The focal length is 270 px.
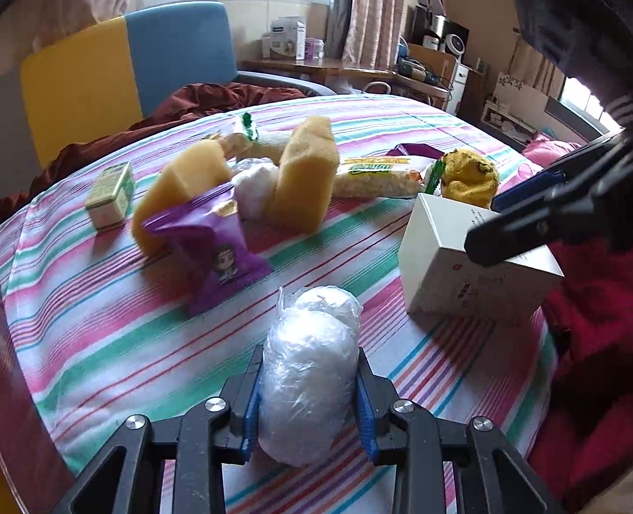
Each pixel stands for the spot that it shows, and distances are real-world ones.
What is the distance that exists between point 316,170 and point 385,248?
2.91 inches

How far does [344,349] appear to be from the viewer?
3.52 inches

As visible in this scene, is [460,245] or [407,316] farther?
[407,316]

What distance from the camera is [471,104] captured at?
1968 millimetres

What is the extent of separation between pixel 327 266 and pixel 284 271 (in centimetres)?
2.7

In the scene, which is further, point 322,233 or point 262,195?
point 322,233

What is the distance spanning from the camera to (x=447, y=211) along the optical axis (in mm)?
137

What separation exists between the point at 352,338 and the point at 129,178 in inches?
9.58

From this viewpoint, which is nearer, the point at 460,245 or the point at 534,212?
the point at 534,212

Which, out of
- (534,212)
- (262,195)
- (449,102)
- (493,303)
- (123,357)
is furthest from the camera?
(449,102)

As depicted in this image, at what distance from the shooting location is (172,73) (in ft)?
2.115

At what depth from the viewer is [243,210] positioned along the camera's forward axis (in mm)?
175

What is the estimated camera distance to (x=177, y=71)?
0.652 meters

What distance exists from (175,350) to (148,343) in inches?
0.70

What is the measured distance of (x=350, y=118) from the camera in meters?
0.413

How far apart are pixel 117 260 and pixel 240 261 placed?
10.6 cm

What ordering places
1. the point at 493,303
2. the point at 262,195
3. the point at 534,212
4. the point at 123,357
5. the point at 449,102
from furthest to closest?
the point at 449,102, the point at 262,195, the point at 493,303, the point at 123,357, the point at 534,212

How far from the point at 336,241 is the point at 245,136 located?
4.14 inches

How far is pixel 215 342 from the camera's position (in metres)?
0.126

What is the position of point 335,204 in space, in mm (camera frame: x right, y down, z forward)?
(16, -44, 223)

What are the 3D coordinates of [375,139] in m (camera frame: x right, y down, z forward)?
(0.084, -0.169, 0.353)

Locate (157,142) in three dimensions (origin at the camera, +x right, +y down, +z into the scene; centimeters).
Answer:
(-22.2, -16.9, 31.0)

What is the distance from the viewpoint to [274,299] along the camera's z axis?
0.150 meters
